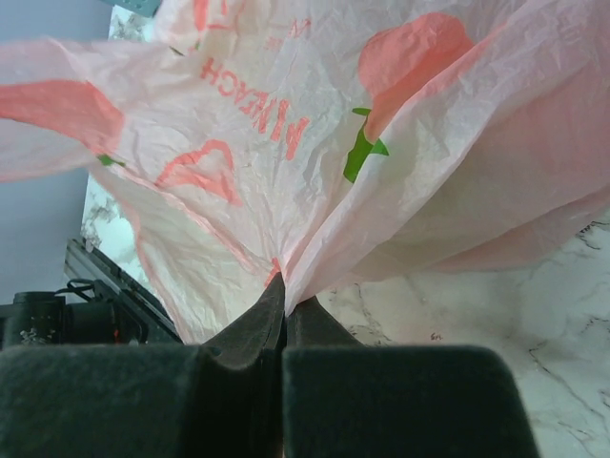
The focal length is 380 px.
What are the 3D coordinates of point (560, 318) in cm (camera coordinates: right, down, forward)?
(12.4, 4.3, 18.1)

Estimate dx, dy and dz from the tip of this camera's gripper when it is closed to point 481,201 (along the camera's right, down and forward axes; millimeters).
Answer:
(99, -35, 49)

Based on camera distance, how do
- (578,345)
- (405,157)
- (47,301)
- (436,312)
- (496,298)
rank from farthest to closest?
1. (47,301)
2. (436,312)
3. (496,298)
4. (578,345)
5. (405,157)

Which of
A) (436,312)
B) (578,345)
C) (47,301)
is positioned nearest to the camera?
(578,345)

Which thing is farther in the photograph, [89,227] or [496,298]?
[89,227]

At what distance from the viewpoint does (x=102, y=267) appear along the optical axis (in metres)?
0.611

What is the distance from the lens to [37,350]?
34mm

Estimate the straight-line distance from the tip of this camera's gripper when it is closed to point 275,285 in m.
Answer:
0.020

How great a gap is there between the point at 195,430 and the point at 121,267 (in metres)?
0.585

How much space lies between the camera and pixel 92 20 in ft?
2.229

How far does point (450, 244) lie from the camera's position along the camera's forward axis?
21.2 cm

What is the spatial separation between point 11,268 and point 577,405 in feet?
2.801

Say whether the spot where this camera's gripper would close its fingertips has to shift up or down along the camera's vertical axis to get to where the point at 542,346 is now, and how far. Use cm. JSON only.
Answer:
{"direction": "down", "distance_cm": 3.8}

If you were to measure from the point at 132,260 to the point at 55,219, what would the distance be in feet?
1.022

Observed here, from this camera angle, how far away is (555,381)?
0.596 ft

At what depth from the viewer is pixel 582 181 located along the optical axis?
6.97 inches

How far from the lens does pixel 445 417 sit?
0.098 ft

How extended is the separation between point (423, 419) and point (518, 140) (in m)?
0.193

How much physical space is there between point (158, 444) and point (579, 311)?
0.672ft

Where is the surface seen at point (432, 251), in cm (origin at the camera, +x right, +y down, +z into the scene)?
(7.3, 1.2, 21.8)

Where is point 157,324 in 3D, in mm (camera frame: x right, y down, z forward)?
(-189, 118, 469)

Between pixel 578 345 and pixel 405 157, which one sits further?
pixel 578 345

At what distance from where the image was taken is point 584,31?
16.3cm

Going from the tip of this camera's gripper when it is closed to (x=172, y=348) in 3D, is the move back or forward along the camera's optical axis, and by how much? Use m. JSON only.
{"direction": "back", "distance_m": 0.115}

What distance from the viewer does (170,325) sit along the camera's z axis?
1.486 feet

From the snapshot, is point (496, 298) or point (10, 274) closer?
point (496, 298)

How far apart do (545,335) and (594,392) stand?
0.030m
